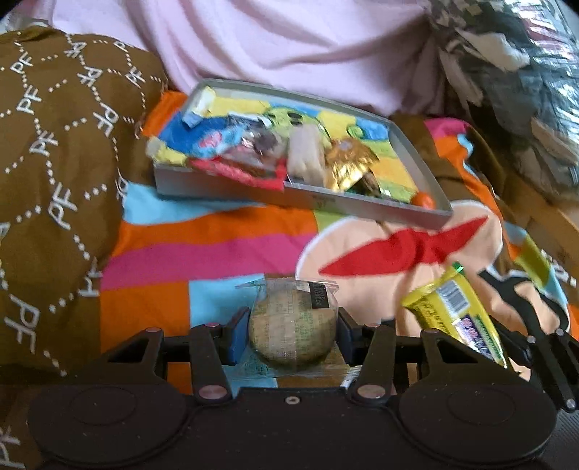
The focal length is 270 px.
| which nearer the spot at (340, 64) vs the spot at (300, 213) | The spot at (300, 213). |
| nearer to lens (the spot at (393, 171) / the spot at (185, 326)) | The spot at (185, 326). |
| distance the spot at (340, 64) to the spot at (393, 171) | 25.3 cm. |
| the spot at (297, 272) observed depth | 23.9 cm. |
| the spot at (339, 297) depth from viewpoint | 24.8 cm. |
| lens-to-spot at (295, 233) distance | 25.8 cm. |
